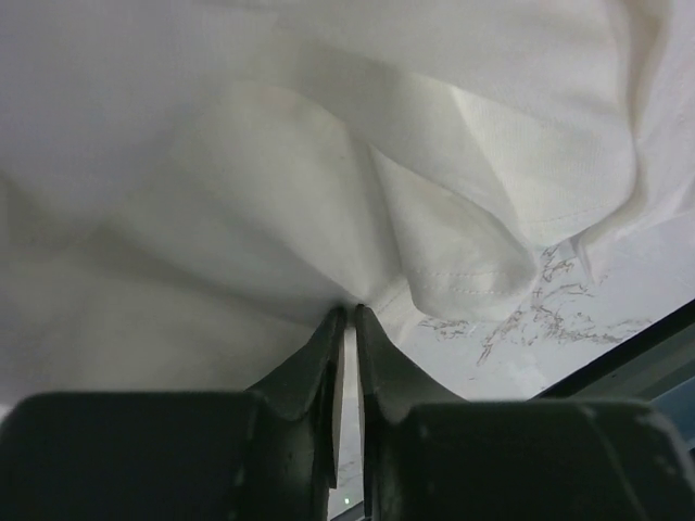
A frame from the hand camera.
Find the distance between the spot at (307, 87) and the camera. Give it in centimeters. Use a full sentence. The depth of the spot at (307, 87) is 9.1cm.
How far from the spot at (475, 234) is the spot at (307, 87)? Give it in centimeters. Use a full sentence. The distance separating the spot at (307, 87) and the spot at (475, 234) is roughly 5.8cm.
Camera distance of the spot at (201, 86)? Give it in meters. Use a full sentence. The distance between the lens and the spot at (201, 86) is 0.086m.
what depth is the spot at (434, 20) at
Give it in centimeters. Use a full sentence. From the viewpoint of this photo, the spot at (434, 20) is 7.7cm away.
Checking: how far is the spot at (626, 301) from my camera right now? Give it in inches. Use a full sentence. The spot at (626, 301) sits 8.8in from the camera.
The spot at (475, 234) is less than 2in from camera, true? No.
